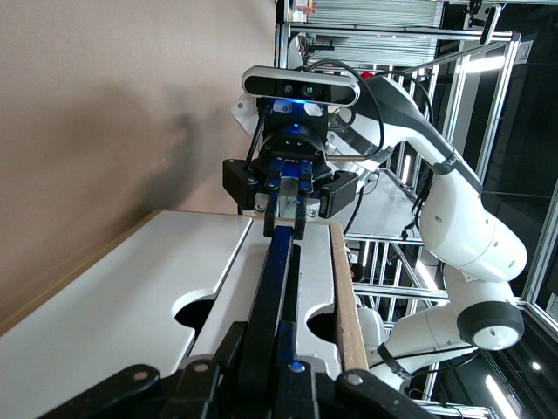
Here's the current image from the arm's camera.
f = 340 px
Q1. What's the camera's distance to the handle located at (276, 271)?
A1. Estimated at 19.7cm.

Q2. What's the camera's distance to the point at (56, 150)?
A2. Estimated at 23.5cm.

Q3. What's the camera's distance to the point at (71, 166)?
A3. Estimated at 25.1cm.

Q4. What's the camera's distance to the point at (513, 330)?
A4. Estimated at 50.4cm.

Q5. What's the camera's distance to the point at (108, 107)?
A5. Estimated at 28.9cm.

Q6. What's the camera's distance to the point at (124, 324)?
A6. Estimated at 20.2cm.

